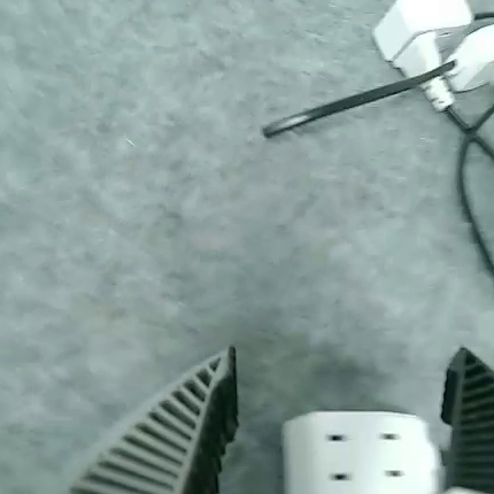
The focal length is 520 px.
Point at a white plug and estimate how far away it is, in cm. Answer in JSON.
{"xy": [346, 457], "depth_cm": 17.0}
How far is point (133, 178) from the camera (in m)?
0.212
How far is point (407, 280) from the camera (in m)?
0.236
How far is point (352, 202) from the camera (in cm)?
24.5
